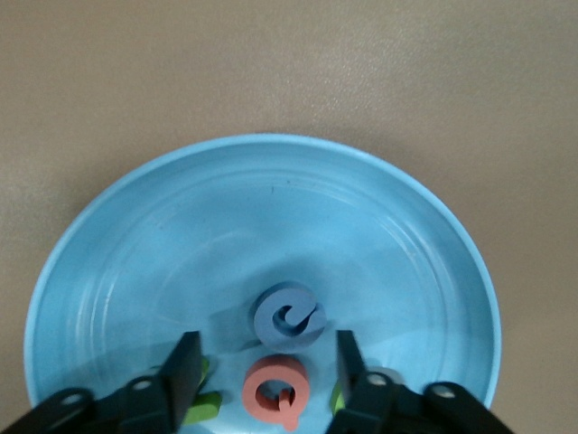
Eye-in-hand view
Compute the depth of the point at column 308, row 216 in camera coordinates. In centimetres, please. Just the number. 15.4
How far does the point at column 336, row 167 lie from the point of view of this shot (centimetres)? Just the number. 13.7
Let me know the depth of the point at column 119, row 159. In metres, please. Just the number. 0.150
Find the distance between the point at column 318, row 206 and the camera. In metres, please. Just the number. 0.152
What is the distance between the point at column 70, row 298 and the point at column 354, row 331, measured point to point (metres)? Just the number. 0.125
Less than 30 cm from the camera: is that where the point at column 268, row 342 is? Yep.
